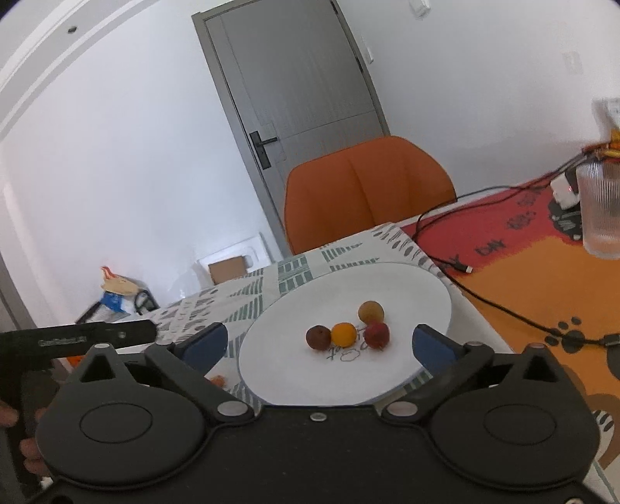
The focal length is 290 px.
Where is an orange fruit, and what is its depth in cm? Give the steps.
Pixel: (344, 333)
Edge pixels: (331, 335), (357, 335)
Size in the image = 357 - 331 = 26 px
Actual size: about 2.5 cm
Distance from the camera = focal length * actual size / size in the image = 290 * 2.5 / 26 = 27.9 cm
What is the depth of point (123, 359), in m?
0.072
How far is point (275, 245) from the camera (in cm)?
182.4
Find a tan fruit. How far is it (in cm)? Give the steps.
Pixel: (371, 311)
Edge pixels: (357, 314), (383, 310)
Size in the image = sqrt((383 - 357)^2 + (314 - 310)^2) = 26 px
Actual size: about 2.7 cm
Distance from the camera = focal length * actual size / size in the image = 290 * 2.7 / 26 = 30.1 cm
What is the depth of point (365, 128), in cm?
164.2
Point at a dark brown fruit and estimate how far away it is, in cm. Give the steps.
Pixel: (318, 336)
Edge pixels: (305, 338), (331, 338)
Size in the image = 331 - 305 = 26 px
Actual size: about 2.6 cm
Distance from the camera = focal length * actual size / size in the image = 290 * 2.6 / 26 = 29.0 cm
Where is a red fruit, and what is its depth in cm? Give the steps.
Pixel: (377, 334)
Edge pixels: (363, 336), (390, 336)
Size in the image = 390 - 363 = 27 px
Actual size: about 2.4 cm
Distance from the camera = focal length * actual size / size in the image = 290 * 2.4 / 27 = 25.8 cm
